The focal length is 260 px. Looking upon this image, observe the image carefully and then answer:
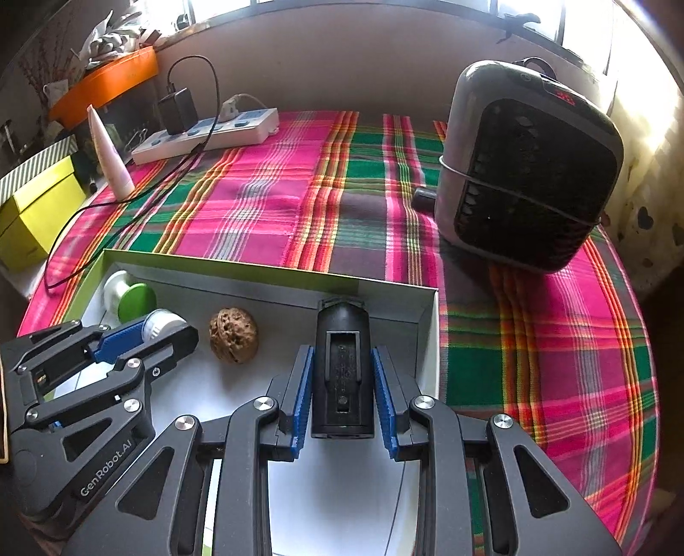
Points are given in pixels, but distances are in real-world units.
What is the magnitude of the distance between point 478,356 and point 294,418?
0.366 ft

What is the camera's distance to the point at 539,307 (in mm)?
148

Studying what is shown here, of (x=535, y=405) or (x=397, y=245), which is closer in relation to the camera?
(x=535, y=405)

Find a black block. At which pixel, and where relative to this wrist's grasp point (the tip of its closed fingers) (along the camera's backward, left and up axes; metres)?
(342, 373), offset (0.026, 0.000, 0.002)

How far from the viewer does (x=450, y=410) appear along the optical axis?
0.073 m

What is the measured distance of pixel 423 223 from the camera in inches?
7.39

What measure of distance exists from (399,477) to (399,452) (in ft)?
0.185

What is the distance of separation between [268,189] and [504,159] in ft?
0.631

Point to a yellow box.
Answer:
(40,205)

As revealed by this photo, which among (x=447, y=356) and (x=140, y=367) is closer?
(x=140, y=367)

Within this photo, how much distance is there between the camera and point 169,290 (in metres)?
0.162

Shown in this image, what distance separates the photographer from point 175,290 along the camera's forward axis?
0.530 feet

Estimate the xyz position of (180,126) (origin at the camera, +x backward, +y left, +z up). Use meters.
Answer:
(-0.284, 0.237, 0.238)

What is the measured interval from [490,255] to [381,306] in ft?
0.294

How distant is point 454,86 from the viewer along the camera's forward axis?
31.6 cm

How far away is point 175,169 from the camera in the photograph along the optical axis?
26.3 cm

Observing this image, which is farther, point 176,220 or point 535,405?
point 176,220

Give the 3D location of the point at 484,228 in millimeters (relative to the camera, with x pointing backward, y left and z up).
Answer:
(-144, -90, 36)

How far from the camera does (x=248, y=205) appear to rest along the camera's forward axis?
21.3 cm
